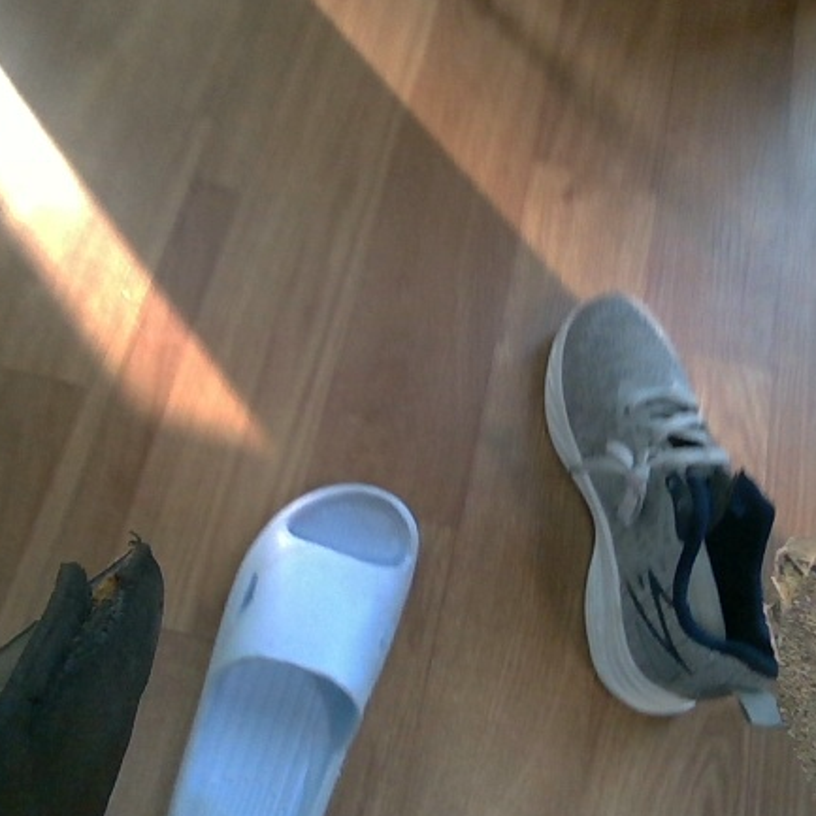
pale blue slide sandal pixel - column 285, row 668
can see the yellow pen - No
